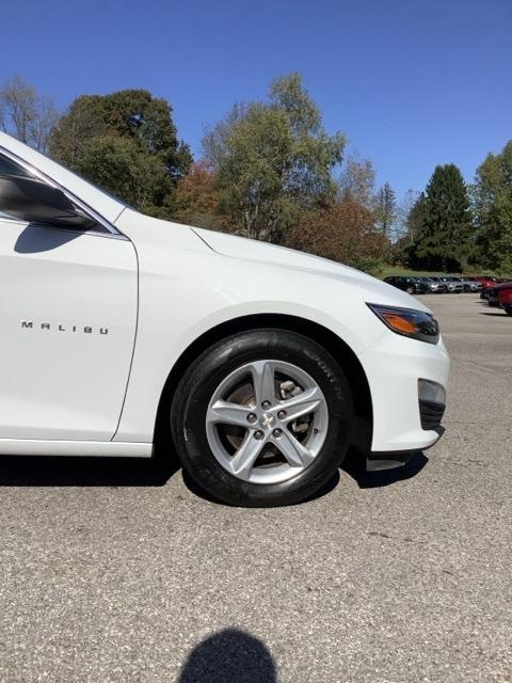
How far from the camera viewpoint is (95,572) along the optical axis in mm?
2221

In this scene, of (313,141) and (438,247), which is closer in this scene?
(313,141)

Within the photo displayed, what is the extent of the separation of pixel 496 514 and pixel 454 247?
7909 centimetres

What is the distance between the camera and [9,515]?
2.64m

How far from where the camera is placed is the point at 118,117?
194 feet

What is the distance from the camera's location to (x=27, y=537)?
2.46 meters

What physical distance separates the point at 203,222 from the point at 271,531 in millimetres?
37407

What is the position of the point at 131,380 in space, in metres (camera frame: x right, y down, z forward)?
(-0.55, 0.17, 2.56)

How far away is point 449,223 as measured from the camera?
77.6 m

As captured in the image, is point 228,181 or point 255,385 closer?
point 255,385

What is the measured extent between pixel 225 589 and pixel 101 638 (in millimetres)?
482

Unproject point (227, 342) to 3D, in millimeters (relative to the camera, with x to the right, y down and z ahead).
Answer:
(-128, 2, 2621)

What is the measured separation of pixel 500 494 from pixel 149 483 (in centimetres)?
188

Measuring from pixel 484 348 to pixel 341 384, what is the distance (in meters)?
7.53

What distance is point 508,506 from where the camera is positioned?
296cm

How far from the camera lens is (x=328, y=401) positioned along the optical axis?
2697 millimetres

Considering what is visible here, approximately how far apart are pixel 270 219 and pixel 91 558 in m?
40.6

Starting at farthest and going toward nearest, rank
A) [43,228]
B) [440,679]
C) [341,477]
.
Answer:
[341,477] > [43,228] > [440,679]

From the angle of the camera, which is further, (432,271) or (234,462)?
(432,271)

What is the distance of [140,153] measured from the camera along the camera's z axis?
48.8 m

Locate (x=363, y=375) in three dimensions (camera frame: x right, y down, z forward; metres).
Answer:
(0.51, 0.16, 2.74)

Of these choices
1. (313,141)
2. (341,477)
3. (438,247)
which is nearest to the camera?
(341,477)

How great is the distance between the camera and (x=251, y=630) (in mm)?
1924
